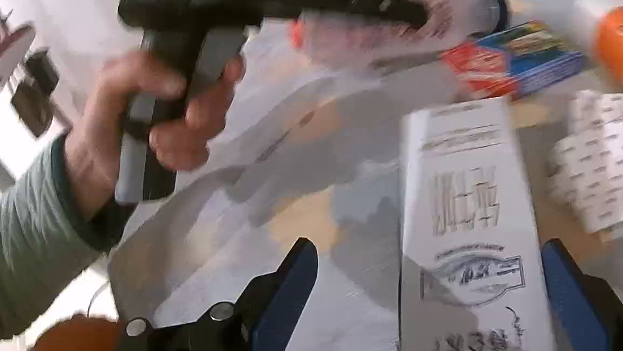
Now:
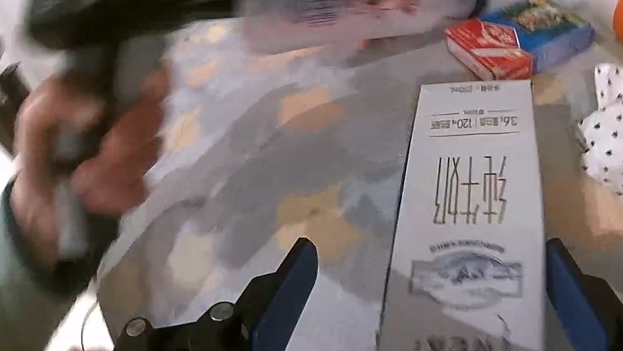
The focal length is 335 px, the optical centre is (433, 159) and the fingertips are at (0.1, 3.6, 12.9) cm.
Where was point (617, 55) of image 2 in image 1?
[605, 81]
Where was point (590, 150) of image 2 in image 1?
[559, 172]
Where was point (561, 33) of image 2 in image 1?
[550, 59]
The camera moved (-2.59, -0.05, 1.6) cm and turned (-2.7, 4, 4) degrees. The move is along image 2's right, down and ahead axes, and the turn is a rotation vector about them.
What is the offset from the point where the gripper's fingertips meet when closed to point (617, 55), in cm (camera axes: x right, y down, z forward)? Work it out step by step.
In image 1: (605, 81)
Lens distortion: too large to triangulate
Depth ≈ 20.2 cm
Right of the camera ≈ 13.0 cm
Down from the camera ≈ -7.4 cm
From the fingertips = (right, down, depth) − fingertips = (13.0, -7.4, 20.2) − (0.1, 3.6, 12.9) = (12.9, -11.0, 7.3) cm
Between the fingers? no
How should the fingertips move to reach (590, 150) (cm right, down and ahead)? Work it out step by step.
In image 1: (559, 172)
Lens distortion: too large to triangulate
Depth ≈ 16.0 cm
Right of the camera ≈ 8.2 cm
Down from the camera ≈ -0.5 cm
From the fingertips = (right, down, depth) − fingertips = (8.2, -0.5, 16.0) − (0.1, 3.6, 12.9) = (8.1, -4.1, 3.1) cm
Between the fingers? no
